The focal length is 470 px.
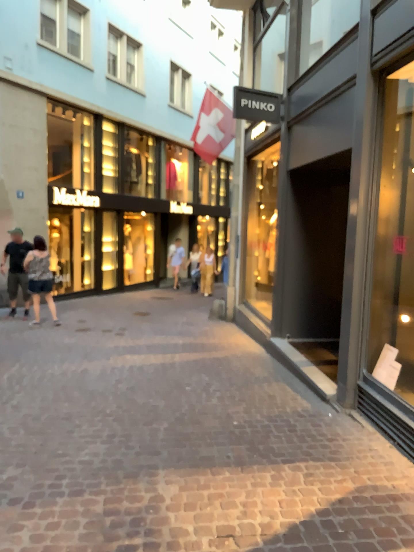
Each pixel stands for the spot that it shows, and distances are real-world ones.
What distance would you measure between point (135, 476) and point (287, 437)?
1.16 metres

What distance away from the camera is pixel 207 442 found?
3.26 meters

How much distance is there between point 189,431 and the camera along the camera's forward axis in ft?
11.3

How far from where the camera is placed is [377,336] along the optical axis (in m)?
3.98

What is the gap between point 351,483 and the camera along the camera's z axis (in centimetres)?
267

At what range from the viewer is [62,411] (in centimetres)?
384

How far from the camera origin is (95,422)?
3.61 m

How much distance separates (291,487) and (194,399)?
1723 millimetres

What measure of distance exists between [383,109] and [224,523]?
324cm

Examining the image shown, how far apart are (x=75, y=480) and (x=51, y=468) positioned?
252 mm

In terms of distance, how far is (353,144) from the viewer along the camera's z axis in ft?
12.9

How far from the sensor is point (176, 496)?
2520 mm

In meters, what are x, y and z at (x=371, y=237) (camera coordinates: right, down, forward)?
(1.36, -0.27, 3.86)

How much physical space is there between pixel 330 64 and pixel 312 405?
3329mm

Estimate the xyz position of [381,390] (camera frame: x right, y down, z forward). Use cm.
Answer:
(136, 93, 361)

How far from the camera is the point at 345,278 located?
4.06 m

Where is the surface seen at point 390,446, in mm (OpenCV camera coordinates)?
(1273, 1220, 3217)
